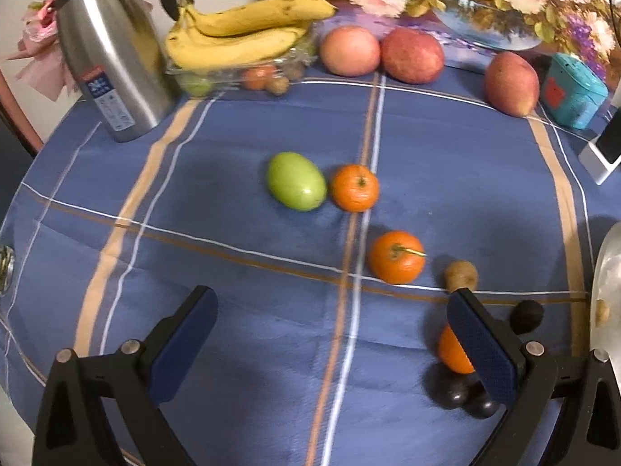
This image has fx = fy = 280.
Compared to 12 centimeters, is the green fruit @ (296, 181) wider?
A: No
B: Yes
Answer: A
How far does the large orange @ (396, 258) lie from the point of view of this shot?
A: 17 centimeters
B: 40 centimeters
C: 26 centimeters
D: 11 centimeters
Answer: A
